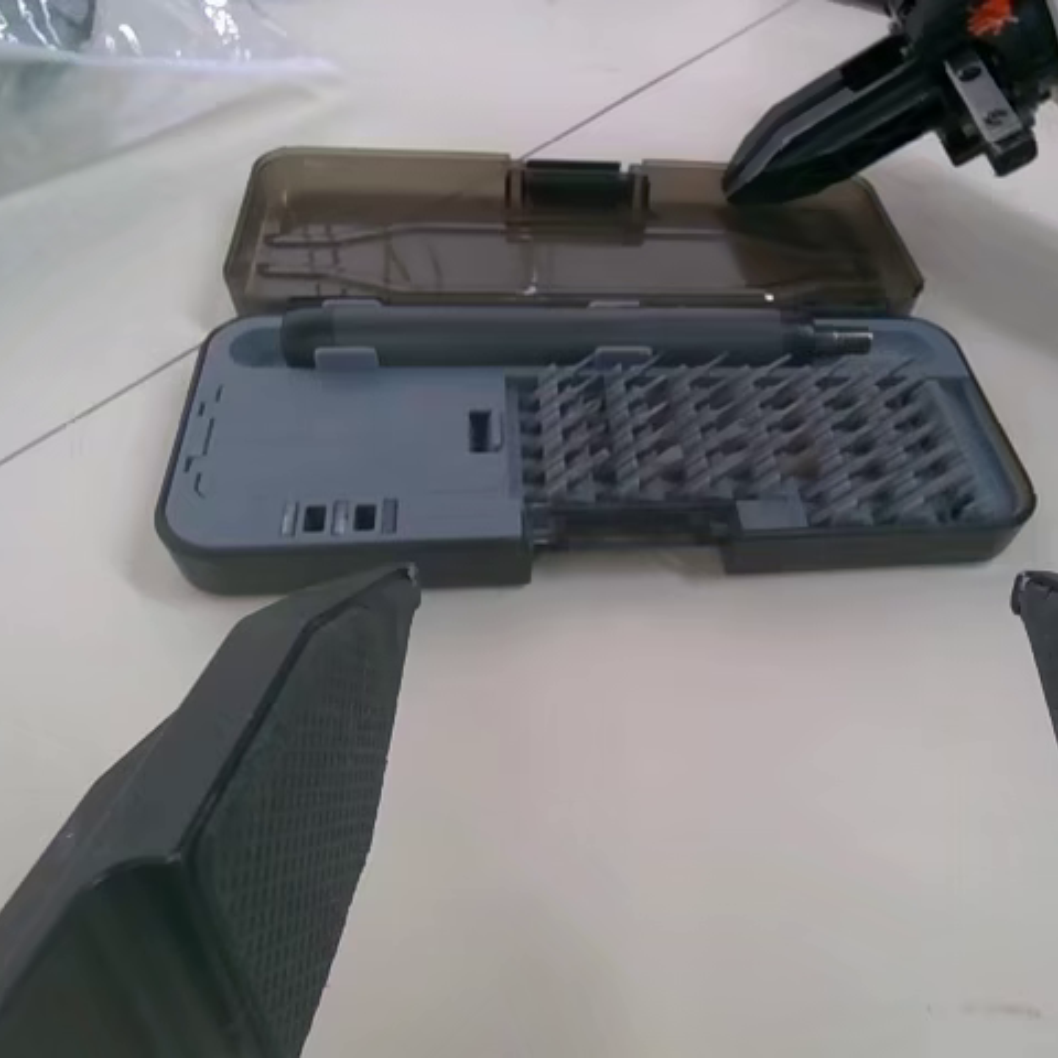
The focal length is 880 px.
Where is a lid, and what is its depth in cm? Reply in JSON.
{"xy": [391, 225], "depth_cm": 28.1}
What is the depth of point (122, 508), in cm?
20.8
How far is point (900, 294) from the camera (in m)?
0.278
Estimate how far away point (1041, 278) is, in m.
0.306
